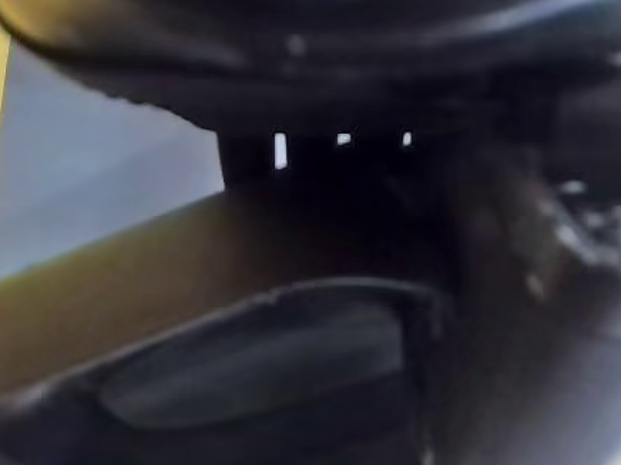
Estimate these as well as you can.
From the camera's viewpoint, the closer of the surface at (312, 346) and the surface at (212, 199) is the surface at (212, 199).
The distance from the camera to the surface at (362, 280) is 64 mm.
The range from the camera to the surface at (190, 231) is 75 mm.
The range from the camera to the surface at (207, 273) is 70 mm.
Straight-line distance, the surface at (312, 346) to the surface at (362, 280): 46 mm.
